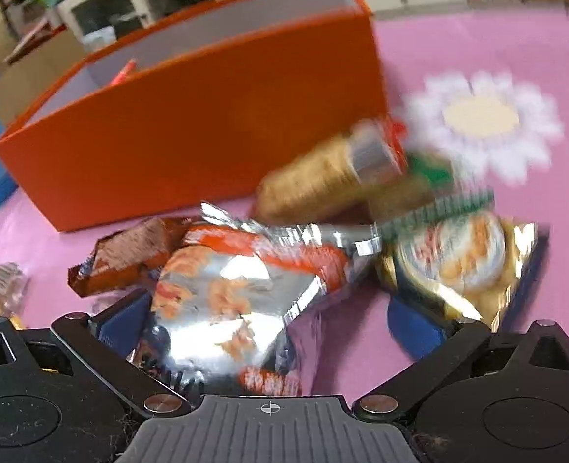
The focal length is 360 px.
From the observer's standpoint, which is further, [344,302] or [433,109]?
[433,109]

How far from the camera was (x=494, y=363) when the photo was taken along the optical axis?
7.7 cm

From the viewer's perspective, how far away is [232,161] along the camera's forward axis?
0.703ft

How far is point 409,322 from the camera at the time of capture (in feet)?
0.382

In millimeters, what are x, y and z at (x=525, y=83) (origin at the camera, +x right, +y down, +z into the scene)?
(204, -120, 241)

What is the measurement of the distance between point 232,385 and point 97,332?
4.7 cm

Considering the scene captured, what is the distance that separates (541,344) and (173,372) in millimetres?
114

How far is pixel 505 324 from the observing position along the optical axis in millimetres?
125

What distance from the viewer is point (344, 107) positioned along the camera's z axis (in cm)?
18.5

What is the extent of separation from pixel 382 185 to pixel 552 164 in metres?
0.129

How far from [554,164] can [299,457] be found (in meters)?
0.227

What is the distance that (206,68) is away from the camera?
0.556 ft

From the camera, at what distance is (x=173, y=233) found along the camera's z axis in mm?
174

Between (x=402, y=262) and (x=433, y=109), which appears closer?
(x=402, y=262)

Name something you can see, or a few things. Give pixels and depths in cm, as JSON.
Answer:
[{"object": "silver-orange bag", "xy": [248, 296], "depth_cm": 13.0}, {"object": "round cracker roll", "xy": [327, 178], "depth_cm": 16.6}, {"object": "gold cookie pack", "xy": [464, 257], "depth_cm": 14.2}, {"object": "brown wrapper", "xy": [130, 255], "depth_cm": 17.2}]

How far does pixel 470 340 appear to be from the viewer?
7.8 cm

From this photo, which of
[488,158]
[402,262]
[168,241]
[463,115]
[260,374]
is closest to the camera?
[260,374]

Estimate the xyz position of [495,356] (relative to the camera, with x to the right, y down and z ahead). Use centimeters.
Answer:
(5.2, 3.1, 7.7)
